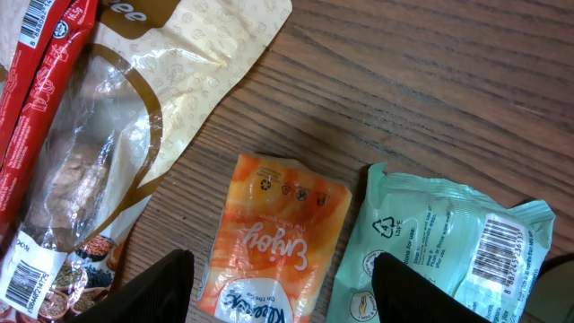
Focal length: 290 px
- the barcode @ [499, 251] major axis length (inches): 1.0
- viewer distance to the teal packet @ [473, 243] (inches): 4.7
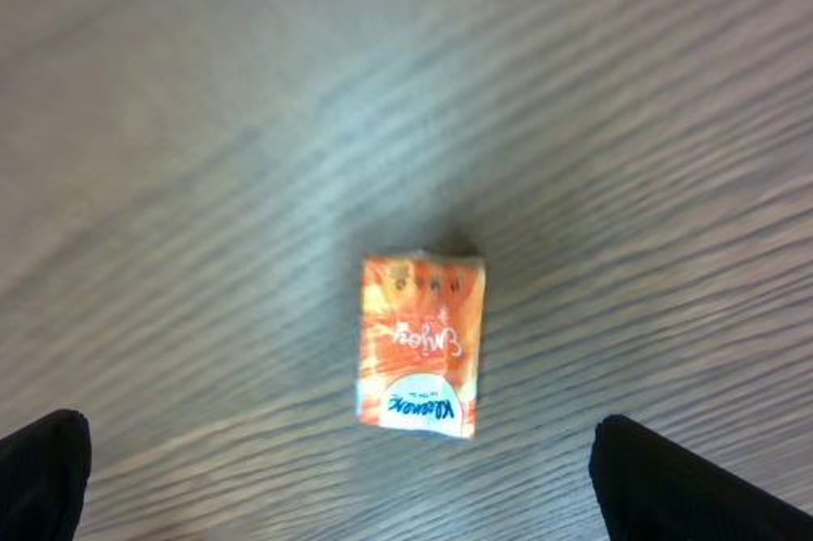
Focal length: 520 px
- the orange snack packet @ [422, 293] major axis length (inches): 2.9
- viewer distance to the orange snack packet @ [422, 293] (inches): 8.5
